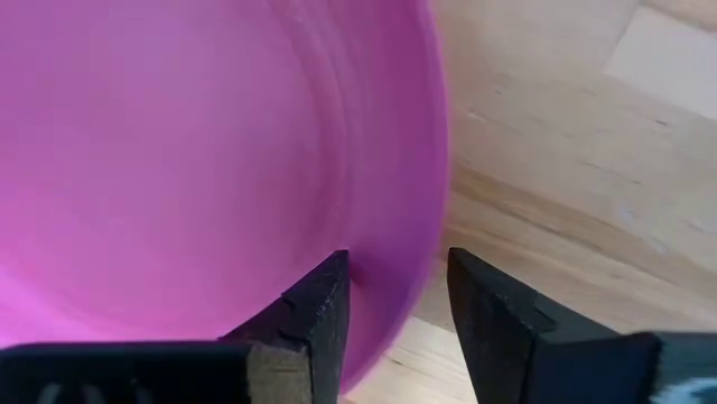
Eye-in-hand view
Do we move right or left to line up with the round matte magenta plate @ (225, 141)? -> Left.
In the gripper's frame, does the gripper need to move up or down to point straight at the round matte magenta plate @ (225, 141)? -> Up.
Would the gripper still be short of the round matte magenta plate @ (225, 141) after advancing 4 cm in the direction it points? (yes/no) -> No.
